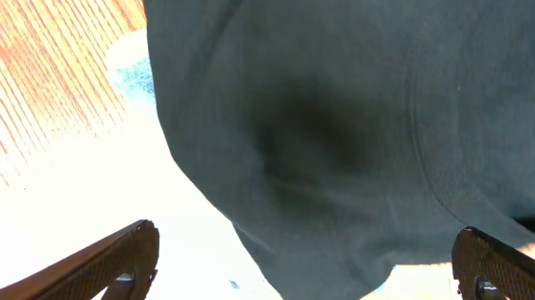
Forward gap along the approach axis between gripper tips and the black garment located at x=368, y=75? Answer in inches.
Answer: ~3.5 in
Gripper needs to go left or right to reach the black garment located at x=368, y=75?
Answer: Right
